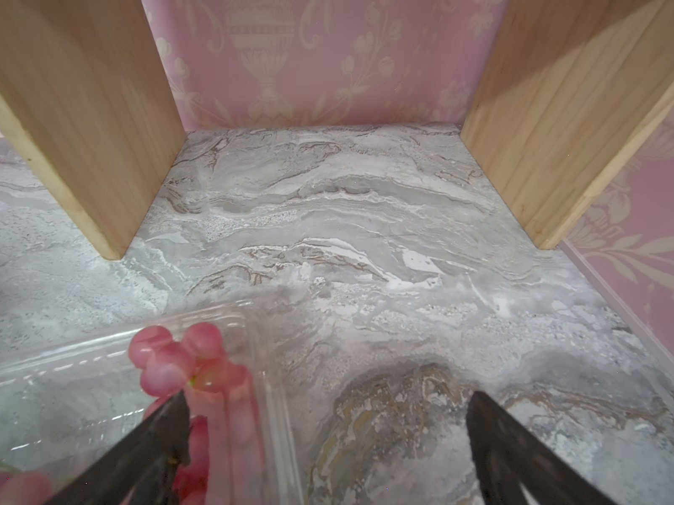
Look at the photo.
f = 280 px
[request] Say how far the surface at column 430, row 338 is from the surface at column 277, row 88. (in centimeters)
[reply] About 34.5cm, straight-line.
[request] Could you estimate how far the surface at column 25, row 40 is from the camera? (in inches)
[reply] About 6.0in.
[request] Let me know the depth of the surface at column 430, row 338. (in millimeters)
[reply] Depth: 208mm.
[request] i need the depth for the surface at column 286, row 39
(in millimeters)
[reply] 339mm from the camera.
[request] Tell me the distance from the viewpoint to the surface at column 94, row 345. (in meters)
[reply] About 0.188m.
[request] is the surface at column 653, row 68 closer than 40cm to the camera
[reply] Yes.
